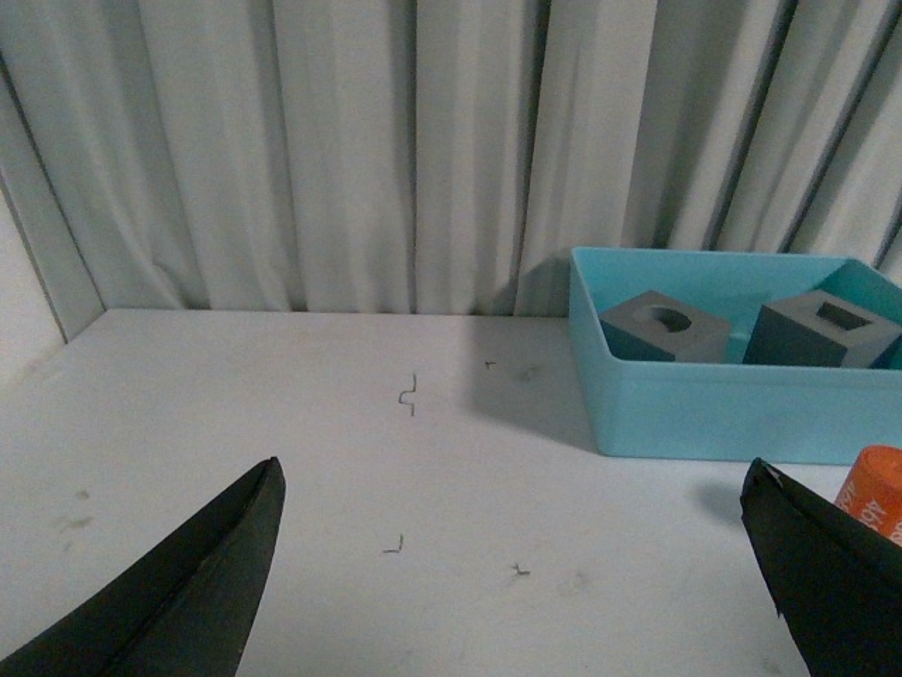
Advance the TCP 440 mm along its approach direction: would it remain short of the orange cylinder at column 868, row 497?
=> nope
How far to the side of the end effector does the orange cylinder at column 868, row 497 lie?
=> 260 mm right
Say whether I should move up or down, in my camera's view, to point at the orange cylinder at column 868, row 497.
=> down
